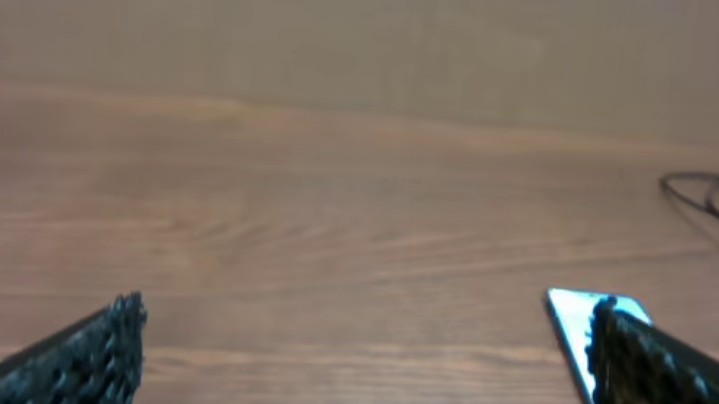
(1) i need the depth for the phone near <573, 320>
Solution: 33.9 cm
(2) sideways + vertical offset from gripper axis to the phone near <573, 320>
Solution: Right 14.7 cm and down 18.0 cm
